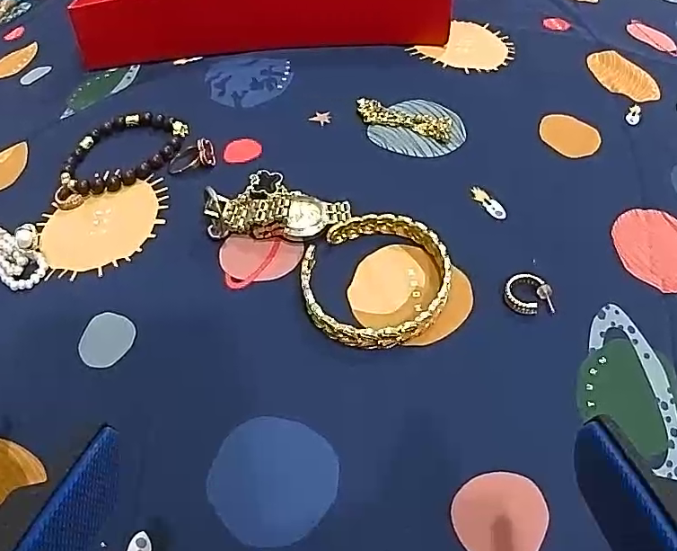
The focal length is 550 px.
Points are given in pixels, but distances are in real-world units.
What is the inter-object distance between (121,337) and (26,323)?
4.8 centimetres

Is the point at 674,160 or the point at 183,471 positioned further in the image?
the point at 674,160

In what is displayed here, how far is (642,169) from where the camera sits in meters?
0.252

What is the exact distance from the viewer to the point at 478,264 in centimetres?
21.7

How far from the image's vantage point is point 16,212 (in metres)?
0.249

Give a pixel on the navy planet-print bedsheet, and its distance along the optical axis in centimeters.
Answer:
(276, 478), 16.7 centimeters

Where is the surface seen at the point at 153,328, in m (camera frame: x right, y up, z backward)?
(-0.071, -0.020, -0.204)

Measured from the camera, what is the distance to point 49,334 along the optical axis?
0.203m

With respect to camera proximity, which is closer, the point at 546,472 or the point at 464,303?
the point at 546,472

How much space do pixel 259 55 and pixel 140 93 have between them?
0.077 meters

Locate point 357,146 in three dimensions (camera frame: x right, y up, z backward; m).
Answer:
(0.009, 0.063, -0.268)

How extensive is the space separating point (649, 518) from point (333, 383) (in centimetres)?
12.3

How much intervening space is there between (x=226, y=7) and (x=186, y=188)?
127 mm

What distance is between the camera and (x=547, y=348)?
0.191 meters

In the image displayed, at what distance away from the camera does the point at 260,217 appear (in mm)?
226

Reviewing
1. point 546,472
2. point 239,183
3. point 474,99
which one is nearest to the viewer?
point 546,472

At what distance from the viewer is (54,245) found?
0.234 metres

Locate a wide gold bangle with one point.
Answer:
(375, 280)

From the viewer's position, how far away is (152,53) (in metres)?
0.324
